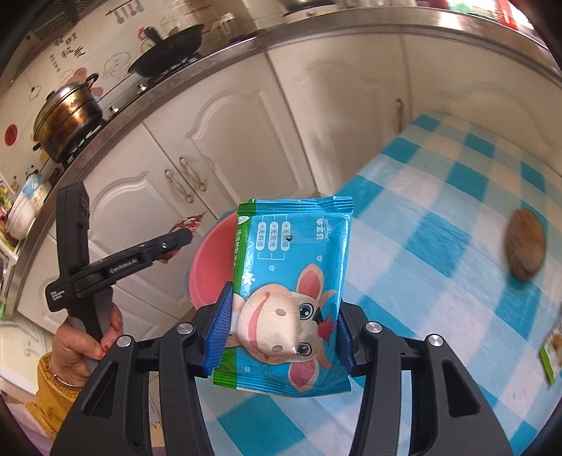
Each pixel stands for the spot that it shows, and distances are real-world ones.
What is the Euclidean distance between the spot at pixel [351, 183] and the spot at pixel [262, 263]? 0.175 meters
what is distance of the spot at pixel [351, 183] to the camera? It's about 0.245 meters away.
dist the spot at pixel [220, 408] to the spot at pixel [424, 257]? My estimate is 0.224 meters.
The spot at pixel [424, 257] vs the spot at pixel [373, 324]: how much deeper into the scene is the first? Close to 0.084 meters.
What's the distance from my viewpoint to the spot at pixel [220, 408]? Somewhere near 0.135 meters.
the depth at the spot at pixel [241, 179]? About 0.685 meters.
